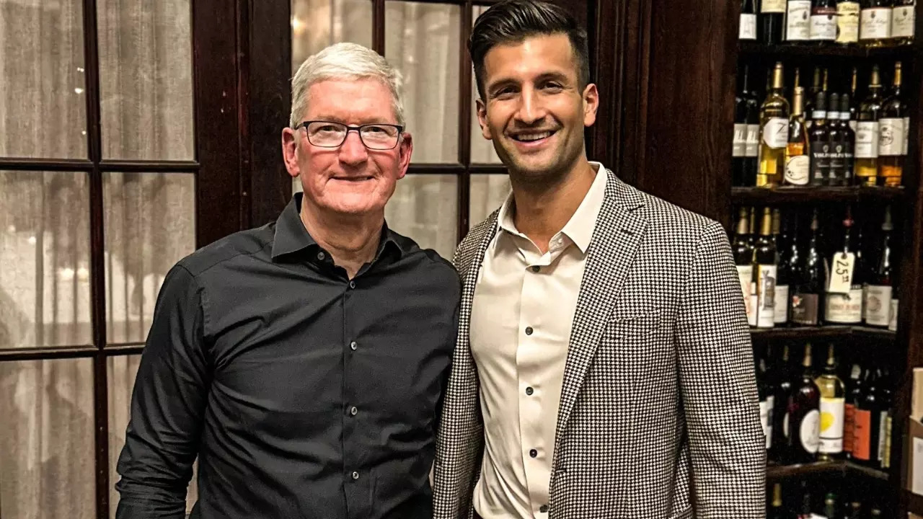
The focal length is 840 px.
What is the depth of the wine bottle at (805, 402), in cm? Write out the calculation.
Endpoints: (805, 343), (803, 462)
Physical size: about 34.1 cm
Size in pixels = sqrt((805 - 803)^2 + (462 - 343)^2) = 119 px
Distance = focal length * physical size / size in pixels = 840 * 34.1 / 119 = 240.7 cm
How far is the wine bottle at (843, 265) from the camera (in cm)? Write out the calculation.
Endpoints: (849, 206), (844, 324)
Physical size: about 33.2 cm
Size in pixels = sqrt((849 - 844)^2 + (324 - 206)^2) = 118 px
Distance = focal length * physical size / size in pixels = 840 * 33.2 / 118 = 236.3 cm
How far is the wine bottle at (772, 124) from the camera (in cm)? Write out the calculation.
Endpoints: (777, 61), (769, 187)
Physical size: about 34.8 cm
Size in pixels = sqrt((777 - 769)^2 + (187 - 61)^2) = 126 px
Distance = focal length * physical size / size in pixels = 840 * 34.8 / 126 = 232.0 cm
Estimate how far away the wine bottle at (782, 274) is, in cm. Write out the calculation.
Endpoints: (779, 210), (782, 325)
Physical size: about 33.6 cm
Size in pixels = sqrt((782 - 779)^2 + (325 - 210)^2) = 115 px
Distance = focal length * physical size / size in pixels = 840 * 33.6 / 115 = 245.4 cm
